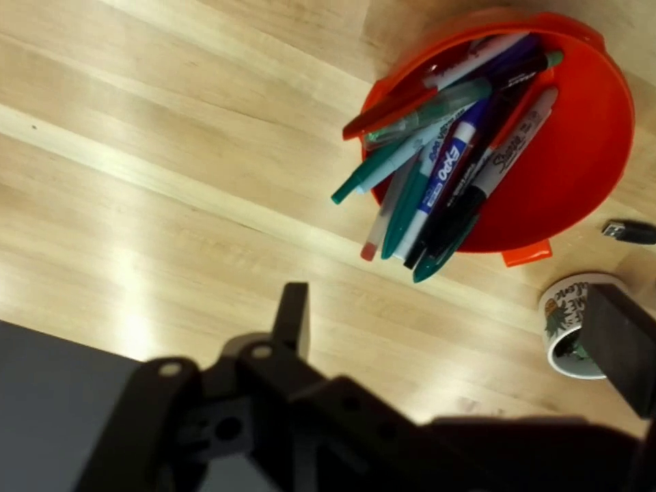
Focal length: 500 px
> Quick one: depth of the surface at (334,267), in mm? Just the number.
442
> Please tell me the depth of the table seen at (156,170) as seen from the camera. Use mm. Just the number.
392
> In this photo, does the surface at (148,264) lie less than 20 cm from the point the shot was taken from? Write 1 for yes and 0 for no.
0
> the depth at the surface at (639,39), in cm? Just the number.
28.4
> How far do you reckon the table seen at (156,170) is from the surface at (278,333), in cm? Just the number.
30.2
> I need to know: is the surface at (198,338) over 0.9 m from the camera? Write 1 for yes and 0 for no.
0
